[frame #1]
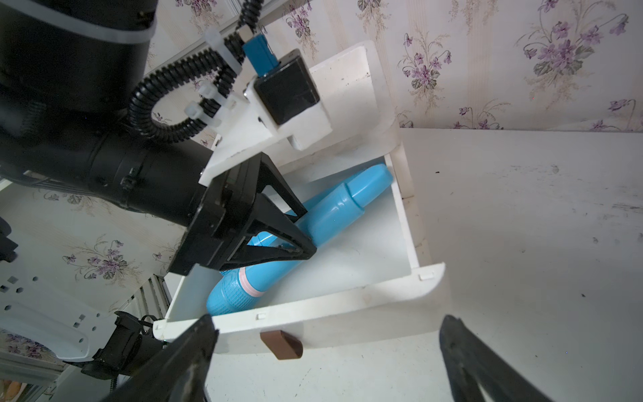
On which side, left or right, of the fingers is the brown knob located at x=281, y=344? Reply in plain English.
From what I can see, left.
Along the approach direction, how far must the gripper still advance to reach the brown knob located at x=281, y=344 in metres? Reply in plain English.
0.049 meters more.
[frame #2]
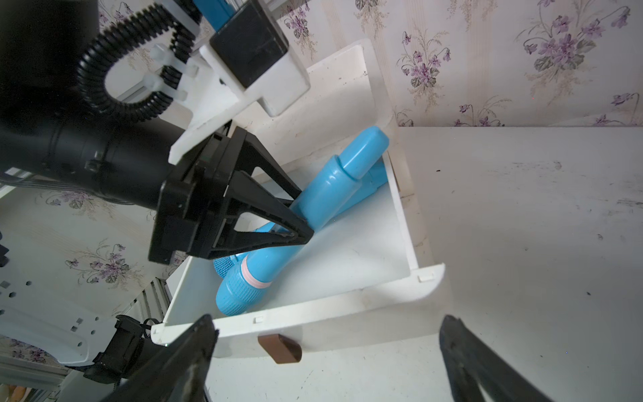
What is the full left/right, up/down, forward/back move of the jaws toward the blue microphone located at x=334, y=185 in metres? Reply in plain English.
Move 0.007 meters to the right, 0.023 meters up and 0.090 meters forward.
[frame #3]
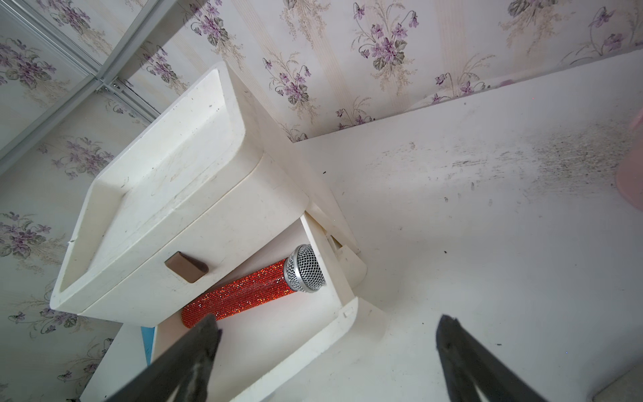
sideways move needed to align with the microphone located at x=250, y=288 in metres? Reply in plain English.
Around 0.092 meters to the left.
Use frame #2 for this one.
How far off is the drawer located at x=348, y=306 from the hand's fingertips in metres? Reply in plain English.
The drawer located at x=348, y=306 is 0.054 meters away.
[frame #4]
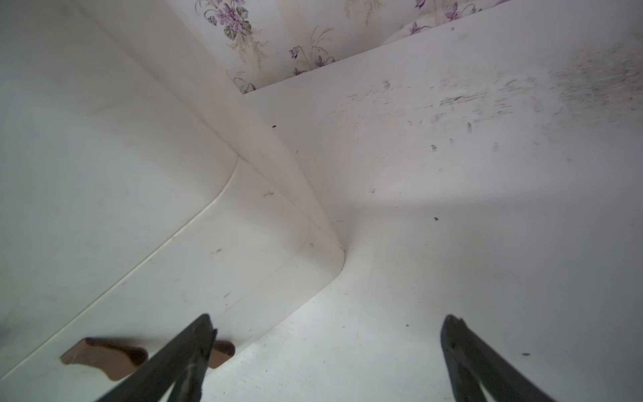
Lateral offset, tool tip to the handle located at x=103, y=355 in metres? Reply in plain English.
0.130 meters to the left or so.
